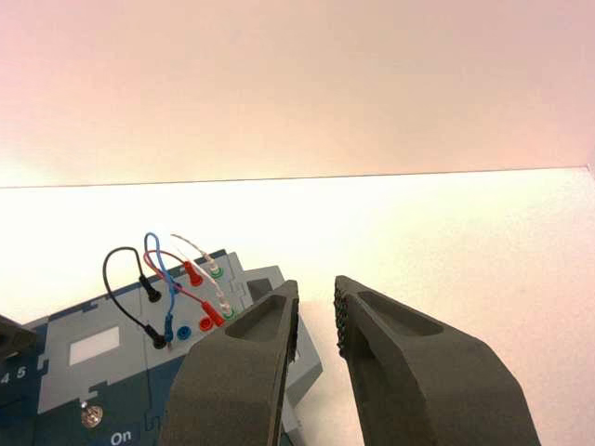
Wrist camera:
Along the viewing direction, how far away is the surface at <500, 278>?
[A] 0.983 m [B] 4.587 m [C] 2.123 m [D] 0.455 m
D
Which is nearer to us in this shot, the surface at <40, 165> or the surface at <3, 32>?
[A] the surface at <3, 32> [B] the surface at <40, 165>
A
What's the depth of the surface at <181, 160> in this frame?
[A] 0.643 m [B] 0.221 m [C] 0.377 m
A
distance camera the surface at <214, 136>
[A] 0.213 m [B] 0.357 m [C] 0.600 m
C
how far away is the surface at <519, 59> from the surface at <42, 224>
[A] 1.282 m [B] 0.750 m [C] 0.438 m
B
